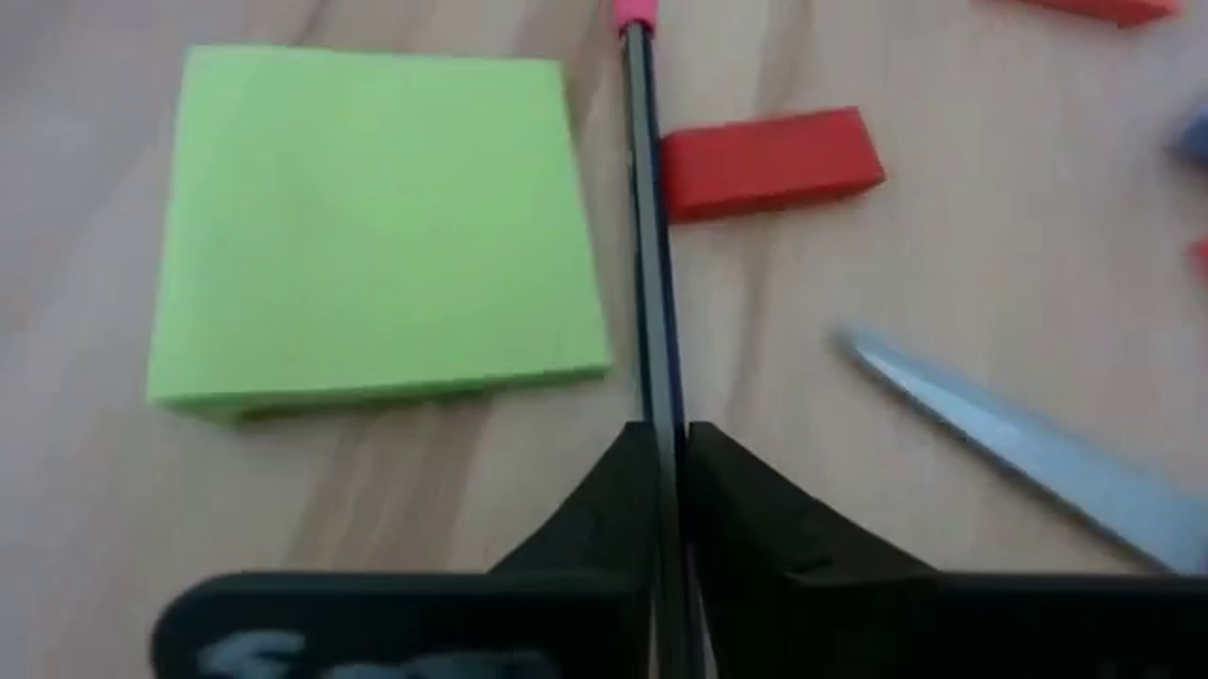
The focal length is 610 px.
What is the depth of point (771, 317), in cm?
12.4
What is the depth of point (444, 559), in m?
0.105
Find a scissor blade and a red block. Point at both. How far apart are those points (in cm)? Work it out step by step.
Scissor blade: at (1129, 500), depth: about 10.9 cm
Red block: at (744, 168), depth: about 13.1 cm
Gap across the image: about 9.2 cm
Depth gap = 13.1 - 10.9 = 2.2 cm
Distance = sqrt(gap across the image^2 + depth gap^2) = sqrt(9.2^2 + 2.2^2) = 9.5 cm
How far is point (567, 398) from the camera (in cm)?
11.6
